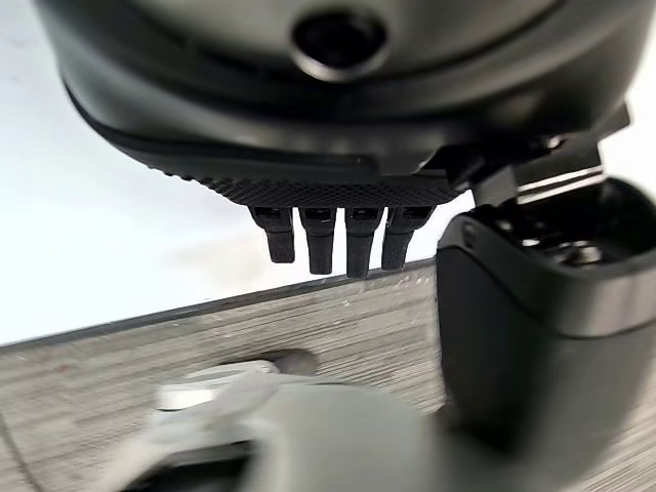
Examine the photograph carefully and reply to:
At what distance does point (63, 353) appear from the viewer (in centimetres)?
47.0

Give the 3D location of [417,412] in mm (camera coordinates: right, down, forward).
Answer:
(17, 34, 69)

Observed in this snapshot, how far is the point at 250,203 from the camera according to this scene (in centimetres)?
9.7

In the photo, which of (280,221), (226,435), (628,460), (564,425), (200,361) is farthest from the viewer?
(628,460)

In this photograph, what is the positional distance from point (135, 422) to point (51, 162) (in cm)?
40.0

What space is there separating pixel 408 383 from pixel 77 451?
53.5cm

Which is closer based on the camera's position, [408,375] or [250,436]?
[250,436]

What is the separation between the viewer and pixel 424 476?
0.200ft

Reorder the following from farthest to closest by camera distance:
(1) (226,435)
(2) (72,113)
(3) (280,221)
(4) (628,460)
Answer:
(4) (628,460) > (2) (72,113) > (3) (280,221) > (1) (226,435)

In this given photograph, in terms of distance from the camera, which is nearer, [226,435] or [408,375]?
[226,435]

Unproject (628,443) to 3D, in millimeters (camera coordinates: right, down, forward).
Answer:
(641, 407, 678)

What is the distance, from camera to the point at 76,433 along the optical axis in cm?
47.1

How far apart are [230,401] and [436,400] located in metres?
0.565

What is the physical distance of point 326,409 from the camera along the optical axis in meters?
0.064

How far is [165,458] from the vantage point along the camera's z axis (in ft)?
0.285

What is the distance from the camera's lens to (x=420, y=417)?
62 millimetres

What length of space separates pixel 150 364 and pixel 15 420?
7.96 inches

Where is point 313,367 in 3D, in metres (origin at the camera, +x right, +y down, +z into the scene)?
(-0.048, 0.178, 0.516)

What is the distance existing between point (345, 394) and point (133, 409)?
57.0cm

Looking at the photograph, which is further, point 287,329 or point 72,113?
point 287,329

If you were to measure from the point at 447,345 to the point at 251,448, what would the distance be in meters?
0.047

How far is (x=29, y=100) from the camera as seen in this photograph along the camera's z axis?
263mm

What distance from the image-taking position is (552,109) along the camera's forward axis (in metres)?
0.044
